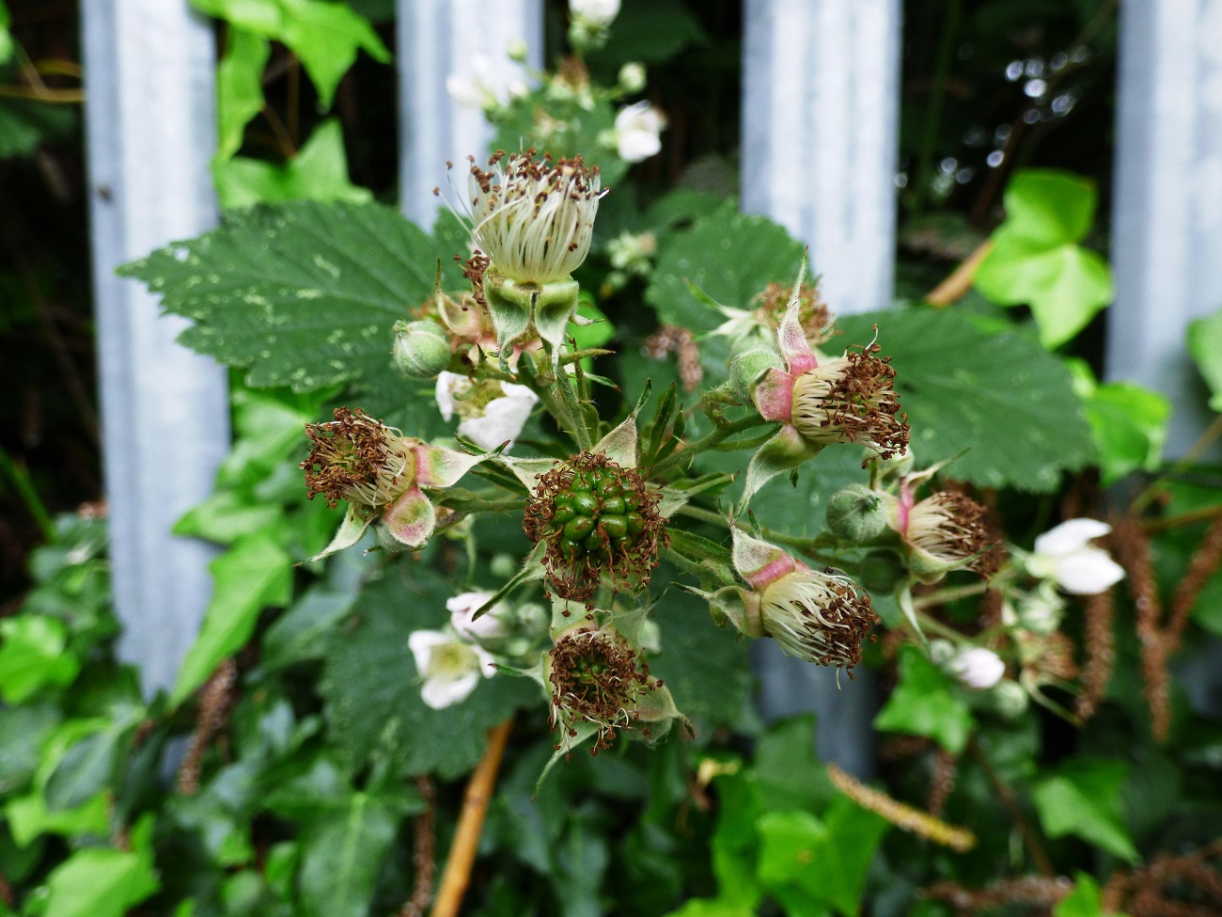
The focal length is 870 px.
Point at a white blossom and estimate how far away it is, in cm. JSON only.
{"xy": [485, 407], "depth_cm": 10.8}
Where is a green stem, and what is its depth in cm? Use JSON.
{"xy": [712, 441], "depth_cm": 9.5}
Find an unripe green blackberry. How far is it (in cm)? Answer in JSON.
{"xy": [594, 526], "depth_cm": 8.3}
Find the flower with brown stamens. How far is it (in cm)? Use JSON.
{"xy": [595, 685], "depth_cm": 8.7}
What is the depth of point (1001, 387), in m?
0.158
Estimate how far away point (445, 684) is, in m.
0.127
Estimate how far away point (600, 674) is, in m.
0.087
